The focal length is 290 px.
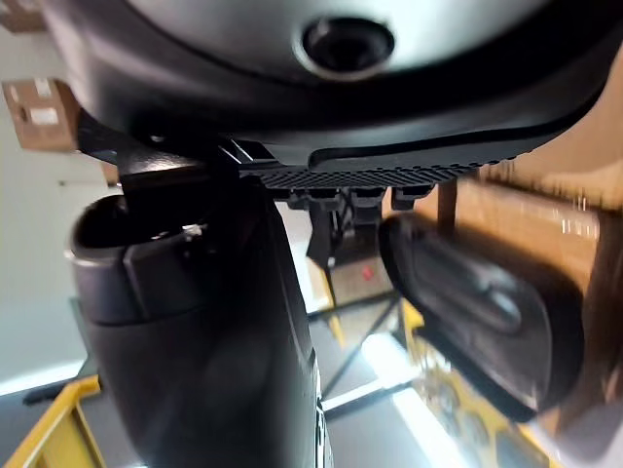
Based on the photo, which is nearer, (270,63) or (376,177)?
(270,63)

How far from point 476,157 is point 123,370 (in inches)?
3.44

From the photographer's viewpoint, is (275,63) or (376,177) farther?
(376,177)

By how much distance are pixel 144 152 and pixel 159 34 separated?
0.080 ft

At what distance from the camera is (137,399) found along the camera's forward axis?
5.5cm

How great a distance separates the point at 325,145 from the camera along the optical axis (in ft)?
0.203

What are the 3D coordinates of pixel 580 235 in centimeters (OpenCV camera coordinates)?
(20.1, -0.2, 22.3)

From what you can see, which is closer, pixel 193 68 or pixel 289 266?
pixel 193 68

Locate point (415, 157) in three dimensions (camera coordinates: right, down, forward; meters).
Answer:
(0.024, -0.019, 0.071)

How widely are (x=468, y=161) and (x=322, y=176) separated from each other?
0.038 metres

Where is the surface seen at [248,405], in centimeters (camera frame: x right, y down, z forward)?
(-1.5, 3.6, 6.3)

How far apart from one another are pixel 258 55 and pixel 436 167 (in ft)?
0.175

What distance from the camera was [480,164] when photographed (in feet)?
0.246

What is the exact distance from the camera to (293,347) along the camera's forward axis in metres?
0.074

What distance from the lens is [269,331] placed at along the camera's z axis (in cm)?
6.6

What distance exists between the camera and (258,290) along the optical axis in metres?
0.061

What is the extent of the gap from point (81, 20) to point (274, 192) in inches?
2.42

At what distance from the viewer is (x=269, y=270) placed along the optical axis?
6.4 cm

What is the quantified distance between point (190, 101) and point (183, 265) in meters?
0.029

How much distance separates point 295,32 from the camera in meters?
0.045

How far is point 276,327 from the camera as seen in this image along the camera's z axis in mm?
68
